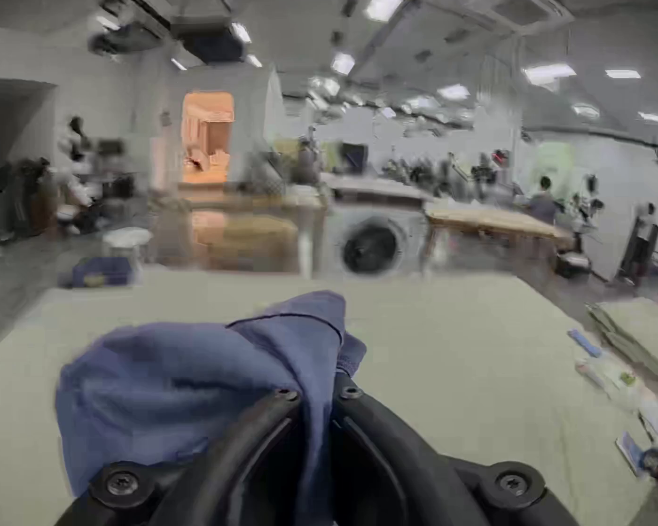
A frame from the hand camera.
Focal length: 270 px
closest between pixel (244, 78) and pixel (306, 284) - Pixel (306, 284)
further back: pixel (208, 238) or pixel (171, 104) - Pixel (171, 104)
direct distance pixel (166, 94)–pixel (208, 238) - 5.18 metres
